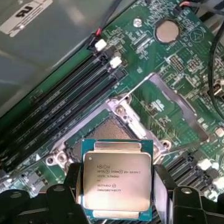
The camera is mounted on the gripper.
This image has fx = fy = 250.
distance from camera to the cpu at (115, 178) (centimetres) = 13.8
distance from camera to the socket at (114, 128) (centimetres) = 22.7
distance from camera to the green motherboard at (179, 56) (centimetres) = 22.8
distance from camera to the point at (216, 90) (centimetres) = 21.5
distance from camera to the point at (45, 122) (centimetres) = 23.3
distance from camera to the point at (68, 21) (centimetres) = 16.8
